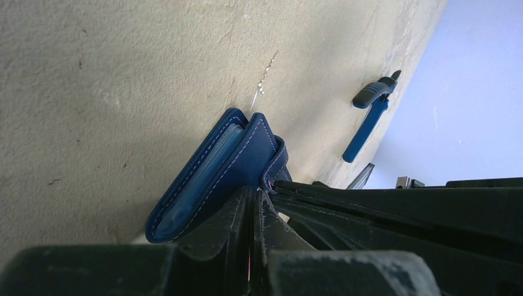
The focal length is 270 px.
**Question:** Could you estimate how far the card holder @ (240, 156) is from the fingertips of the gripper? Tell me briefly.
**Answer:** Distance from the fingertips to the card holder: 25 mm.

